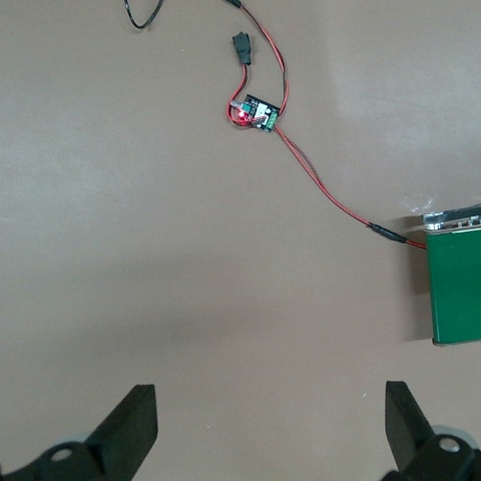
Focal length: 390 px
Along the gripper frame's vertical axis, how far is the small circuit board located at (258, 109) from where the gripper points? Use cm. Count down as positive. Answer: -21.2
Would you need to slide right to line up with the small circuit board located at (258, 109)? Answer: no
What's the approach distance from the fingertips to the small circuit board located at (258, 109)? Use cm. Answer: 37.6
